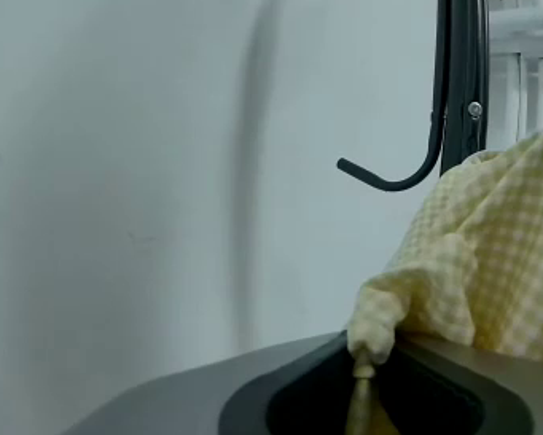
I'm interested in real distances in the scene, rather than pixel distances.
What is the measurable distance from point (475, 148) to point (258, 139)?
16.59 inches

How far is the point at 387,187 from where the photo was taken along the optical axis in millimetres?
233

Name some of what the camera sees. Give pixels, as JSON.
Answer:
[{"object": "bulk", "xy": [537, 242]}]

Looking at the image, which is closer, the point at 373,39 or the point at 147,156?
the point at 147,156

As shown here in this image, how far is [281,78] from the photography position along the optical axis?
1.644 ft

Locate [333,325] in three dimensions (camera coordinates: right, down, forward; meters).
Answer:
(0.191, 0.370, 0.761)

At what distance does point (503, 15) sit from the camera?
1.954ft

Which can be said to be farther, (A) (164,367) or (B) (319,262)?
(B) (319,262)

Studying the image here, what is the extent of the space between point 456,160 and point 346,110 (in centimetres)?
50.5

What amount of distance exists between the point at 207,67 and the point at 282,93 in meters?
0.168

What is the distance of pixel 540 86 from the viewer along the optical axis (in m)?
0.667

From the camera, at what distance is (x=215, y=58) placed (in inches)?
16.79

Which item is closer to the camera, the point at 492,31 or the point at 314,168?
the point at 314,168

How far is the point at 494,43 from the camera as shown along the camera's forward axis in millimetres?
782

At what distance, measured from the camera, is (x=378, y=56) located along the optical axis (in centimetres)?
62.8

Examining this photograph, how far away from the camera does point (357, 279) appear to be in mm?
785

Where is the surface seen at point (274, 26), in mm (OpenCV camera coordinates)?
(-23, -413, 459)

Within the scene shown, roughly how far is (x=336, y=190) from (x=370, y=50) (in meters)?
0.457
